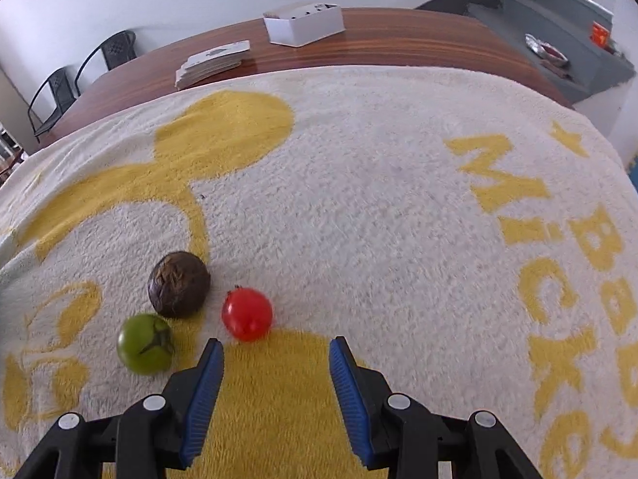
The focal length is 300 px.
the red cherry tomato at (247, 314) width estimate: 2.7 cm
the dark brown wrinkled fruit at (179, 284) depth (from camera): 15.8 cm
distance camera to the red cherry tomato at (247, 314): 14.3 cm
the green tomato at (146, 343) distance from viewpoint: 14.0 cm
